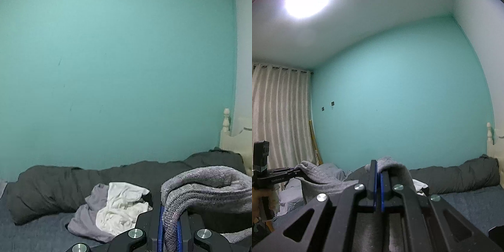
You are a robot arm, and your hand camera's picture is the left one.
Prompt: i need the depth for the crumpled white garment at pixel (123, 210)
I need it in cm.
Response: About 92.3 centimetres.

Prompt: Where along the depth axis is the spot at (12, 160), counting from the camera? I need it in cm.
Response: I'd say 108.8 centimetres.

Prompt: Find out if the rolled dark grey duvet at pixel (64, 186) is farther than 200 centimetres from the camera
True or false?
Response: false

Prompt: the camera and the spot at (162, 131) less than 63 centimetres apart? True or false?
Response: false

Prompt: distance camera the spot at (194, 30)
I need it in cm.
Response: The spot at (194, 30) sits about 119.6 centimetres away.

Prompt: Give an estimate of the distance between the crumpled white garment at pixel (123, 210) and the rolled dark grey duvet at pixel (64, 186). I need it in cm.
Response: It's about 40.6 centimetres.

